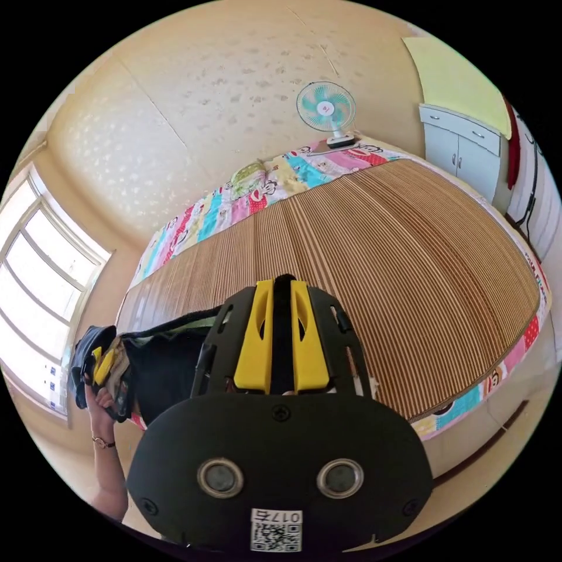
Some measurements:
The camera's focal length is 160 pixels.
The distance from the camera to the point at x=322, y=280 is 375 mm.
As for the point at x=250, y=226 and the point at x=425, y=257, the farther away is the point at x=250, y=226.
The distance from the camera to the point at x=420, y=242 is 306 mm.
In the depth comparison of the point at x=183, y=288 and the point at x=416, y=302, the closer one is the point at x=416, y=302.
